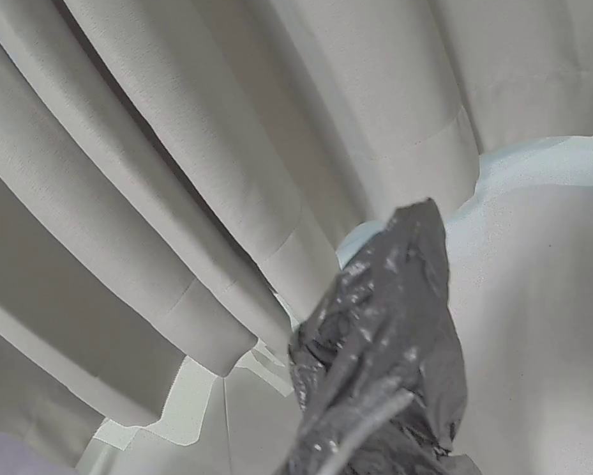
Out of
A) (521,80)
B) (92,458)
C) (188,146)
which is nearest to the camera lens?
(188,146)

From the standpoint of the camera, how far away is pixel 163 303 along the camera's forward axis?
0.27m

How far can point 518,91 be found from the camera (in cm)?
30.7

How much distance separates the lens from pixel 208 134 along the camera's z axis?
0.687 ft

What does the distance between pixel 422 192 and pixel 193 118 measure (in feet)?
0.66

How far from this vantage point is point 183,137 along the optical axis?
0.20 metres

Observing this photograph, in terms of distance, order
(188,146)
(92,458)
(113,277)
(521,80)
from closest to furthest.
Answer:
(188,146)
(113,277)
(521,80)
(92,458)

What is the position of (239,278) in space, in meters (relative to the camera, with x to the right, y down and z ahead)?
(-0.041, 0.028, 0.243)

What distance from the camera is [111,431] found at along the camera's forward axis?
386 millimetres

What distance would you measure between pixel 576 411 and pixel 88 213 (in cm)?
34.3

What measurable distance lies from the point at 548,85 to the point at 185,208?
1.211 ft

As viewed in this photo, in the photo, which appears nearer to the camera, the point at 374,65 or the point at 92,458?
the point at 374,65

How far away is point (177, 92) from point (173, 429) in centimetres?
31.8

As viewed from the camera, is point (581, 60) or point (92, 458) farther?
point (92, 458)

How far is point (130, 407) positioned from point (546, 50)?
1.807 feet

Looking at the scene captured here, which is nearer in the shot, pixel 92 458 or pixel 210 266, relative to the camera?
pixel 210 266

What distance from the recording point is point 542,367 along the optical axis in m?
0.16

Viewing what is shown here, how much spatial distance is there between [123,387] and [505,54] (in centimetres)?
49.7

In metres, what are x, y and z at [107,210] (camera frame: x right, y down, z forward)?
(-0.131, -0.024, 0.231)

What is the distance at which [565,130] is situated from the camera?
307 mm

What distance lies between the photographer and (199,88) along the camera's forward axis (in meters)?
0.21

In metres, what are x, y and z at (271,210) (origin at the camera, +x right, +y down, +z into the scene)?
(-0.017, -0.019, 0.236)

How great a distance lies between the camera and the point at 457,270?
0.28 metres
